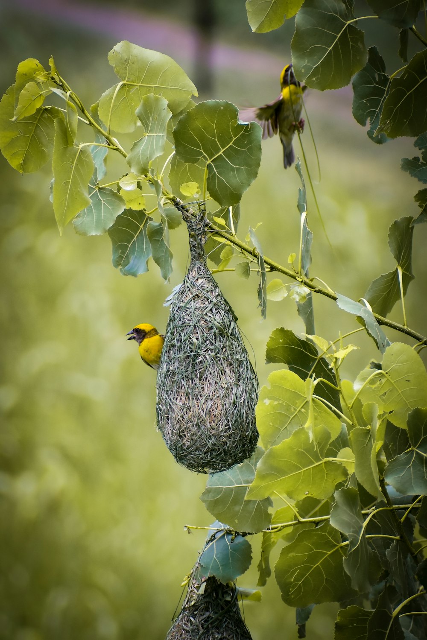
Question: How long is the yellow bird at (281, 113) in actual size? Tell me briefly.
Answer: Around 0.5 feet, longest side.

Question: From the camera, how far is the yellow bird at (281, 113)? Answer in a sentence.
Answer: It's 4.0 feet away.

